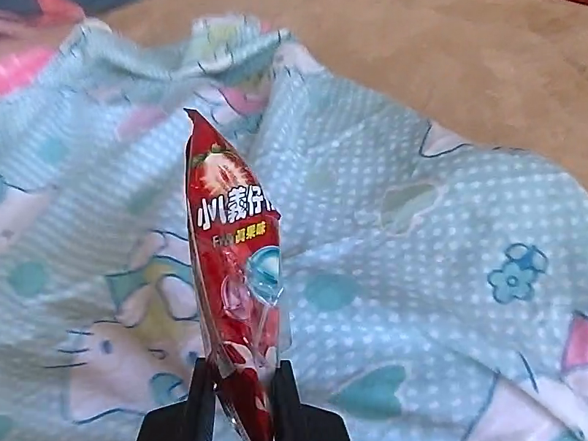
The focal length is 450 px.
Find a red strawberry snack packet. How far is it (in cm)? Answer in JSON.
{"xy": [236, 238], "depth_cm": 11.9}
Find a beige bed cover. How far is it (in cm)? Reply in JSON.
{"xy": [502, 33], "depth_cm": 31.7}
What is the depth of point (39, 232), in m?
0.241
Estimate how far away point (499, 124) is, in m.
0.239
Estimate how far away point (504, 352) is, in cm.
13.9
